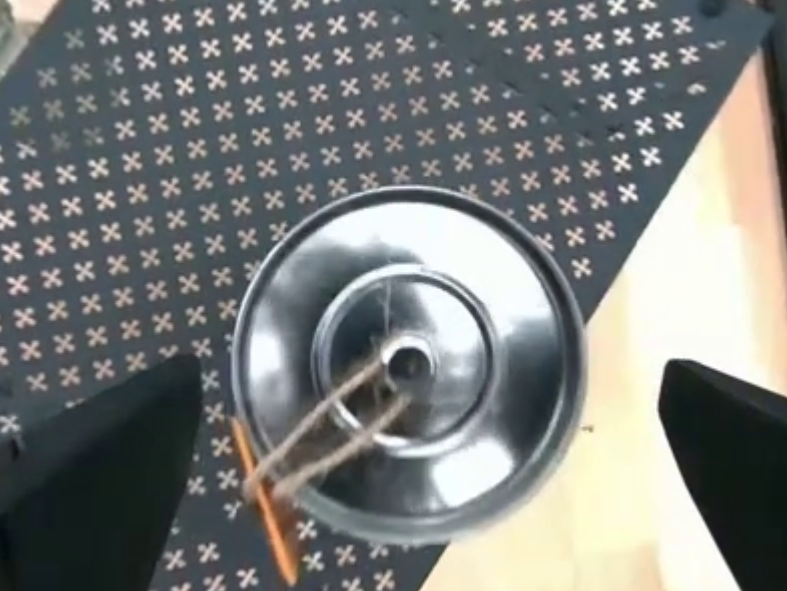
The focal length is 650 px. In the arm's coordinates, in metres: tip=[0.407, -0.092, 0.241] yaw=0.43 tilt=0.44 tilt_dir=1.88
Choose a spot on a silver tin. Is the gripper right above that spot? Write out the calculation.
Silver tin: at (405, 361)
Going straight down, the gripper lands at: (421, 378)
Error right in the image ≈ -0.003 m
Error up in the image ≈ 0.003 m
Image right, in the arm's axes = (cos(yaw), sin(yaw)) = (cos(0.43), sin(0.43)) = (0.909, 0.417)
Image up, in the arm's axes = (-sin(yaw), cos(yaw)) = (-0.417, 0.909)
Move = error right × image right + error up × image up = -0.003 × (0.909, 0.417) + 0.003 × (-0.417, 0.909) = (-0.004, 0.001) m
Goal = tip + move = (0.407, -0.092) + (-0.004, 0.001) = (0.403, -0.091) m
Length of the move = √((-0.004)² + 0.001²) = 0.004 m
Lined up (within 0.02 m)? 0.004 < 0.02, so yes
